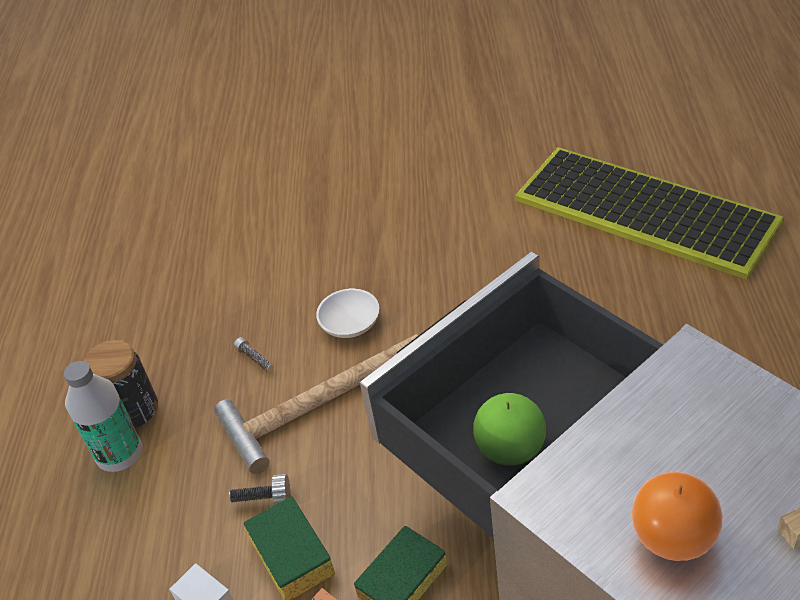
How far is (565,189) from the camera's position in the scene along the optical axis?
153.7 cm

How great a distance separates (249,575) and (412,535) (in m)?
0.191

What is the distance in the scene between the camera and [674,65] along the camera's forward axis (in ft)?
5.755

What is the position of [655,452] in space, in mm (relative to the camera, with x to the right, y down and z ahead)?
(233, 139, 946)

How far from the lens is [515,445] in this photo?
1.036 metres

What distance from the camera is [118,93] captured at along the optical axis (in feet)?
6.213

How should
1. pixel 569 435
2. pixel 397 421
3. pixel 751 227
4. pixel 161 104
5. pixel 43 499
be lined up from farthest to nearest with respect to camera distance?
1. pixel 161 104
2. pixel 751 227
3. pixel 43 499
4. pixel 397 421
5. pixel 569 435

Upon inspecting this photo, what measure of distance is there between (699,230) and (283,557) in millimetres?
734

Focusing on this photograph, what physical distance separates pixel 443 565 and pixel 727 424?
35.6 centimetres

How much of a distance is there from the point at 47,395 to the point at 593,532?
81.2 centimetres

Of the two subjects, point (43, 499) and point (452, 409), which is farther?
point (43, 499)

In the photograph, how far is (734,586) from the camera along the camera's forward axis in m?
0.847

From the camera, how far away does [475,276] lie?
1.455 meters

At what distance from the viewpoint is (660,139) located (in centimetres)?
162.0

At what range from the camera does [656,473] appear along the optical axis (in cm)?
93.0

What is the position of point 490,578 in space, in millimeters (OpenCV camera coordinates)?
(98, 303, 1127)

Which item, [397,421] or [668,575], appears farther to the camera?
[397,421]
